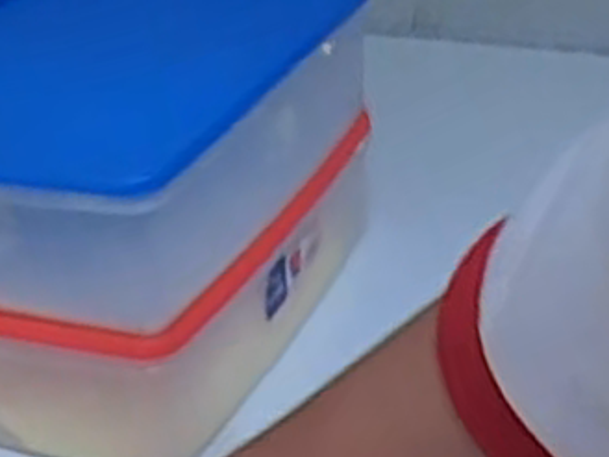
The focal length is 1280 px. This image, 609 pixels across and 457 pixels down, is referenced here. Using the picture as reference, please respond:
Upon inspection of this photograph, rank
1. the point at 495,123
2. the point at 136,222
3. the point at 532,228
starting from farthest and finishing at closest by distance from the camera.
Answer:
the point at 495,123 > the point at 136,222 > the point at 532,228

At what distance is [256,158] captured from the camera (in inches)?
28.58

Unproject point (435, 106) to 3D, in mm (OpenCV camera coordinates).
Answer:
(134, -125, 1329)

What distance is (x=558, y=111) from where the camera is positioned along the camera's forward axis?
4.695 feet

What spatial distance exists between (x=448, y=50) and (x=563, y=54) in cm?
14.1

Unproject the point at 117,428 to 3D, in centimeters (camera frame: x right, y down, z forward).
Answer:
(-10.4, 11.1, 70.7)

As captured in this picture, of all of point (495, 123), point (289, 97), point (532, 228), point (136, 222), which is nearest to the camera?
point (532, 228)

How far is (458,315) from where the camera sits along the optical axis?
11.74 inches

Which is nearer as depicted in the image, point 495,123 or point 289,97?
point 289,97

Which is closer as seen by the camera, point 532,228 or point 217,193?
point 532,228

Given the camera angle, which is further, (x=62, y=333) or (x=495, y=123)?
(x=495, y=123)

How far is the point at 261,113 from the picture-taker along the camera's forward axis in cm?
71.6

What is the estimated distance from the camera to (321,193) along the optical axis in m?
0.837

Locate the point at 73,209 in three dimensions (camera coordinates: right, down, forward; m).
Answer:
(-0.116, -0.009, 0.637)

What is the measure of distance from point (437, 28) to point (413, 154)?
8.20 inches

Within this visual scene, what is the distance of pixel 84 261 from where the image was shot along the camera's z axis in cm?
67.2

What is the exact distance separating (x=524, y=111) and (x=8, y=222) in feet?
2.819

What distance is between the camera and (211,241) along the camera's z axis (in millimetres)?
714

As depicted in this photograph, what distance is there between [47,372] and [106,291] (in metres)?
0.059

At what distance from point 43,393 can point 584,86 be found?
2.861 feet

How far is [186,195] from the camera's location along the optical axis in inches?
25.98

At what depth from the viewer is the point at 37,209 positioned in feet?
2.120

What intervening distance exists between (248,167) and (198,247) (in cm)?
5.4
